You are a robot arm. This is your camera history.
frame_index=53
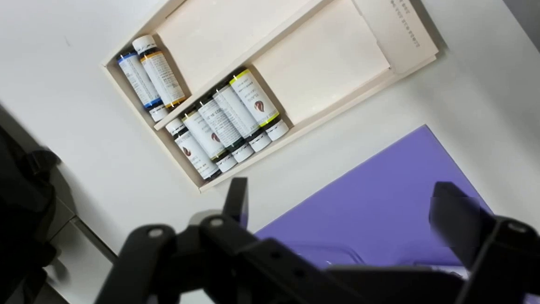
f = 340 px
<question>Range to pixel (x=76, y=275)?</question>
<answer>57 centimetres</answer>
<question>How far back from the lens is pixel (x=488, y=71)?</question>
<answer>30 centimetres</answer>
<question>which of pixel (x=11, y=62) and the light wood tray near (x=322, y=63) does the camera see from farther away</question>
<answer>pixel (x=11, y=62)</answer>
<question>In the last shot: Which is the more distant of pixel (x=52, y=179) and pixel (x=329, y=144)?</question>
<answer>pixel (x=52, y=179)</answer>
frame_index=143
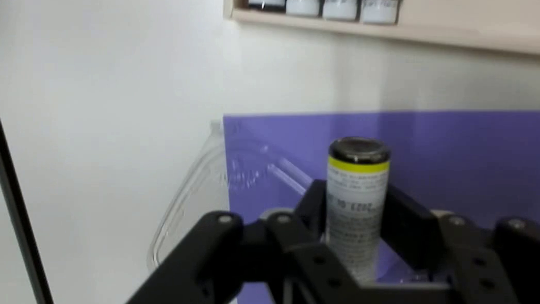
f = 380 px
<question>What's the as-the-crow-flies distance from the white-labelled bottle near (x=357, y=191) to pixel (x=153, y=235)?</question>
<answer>26 centimetres</answer>
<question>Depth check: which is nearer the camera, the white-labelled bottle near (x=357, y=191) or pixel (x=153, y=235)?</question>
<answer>the white-labelled bottle near (x=357, y=191)</answer>
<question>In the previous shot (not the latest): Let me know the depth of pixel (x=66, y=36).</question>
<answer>41 centimetres</answer>
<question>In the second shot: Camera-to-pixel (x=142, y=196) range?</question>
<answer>34 centimetres</answer>
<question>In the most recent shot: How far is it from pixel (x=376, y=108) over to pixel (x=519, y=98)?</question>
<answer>10 centimetres</answer>
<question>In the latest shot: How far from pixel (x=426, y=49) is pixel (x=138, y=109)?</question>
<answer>23 centimetres</answer>
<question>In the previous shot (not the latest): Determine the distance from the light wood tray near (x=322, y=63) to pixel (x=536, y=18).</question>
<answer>18 centimetres</answer>
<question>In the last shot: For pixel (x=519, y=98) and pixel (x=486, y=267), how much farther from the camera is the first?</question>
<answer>17 centimetres</answer>
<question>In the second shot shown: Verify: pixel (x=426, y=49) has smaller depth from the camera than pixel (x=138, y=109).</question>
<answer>yep</answer>
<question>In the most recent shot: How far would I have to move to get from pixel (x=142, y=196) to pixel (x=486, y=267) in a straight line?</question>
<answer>30 centimetres</answer>
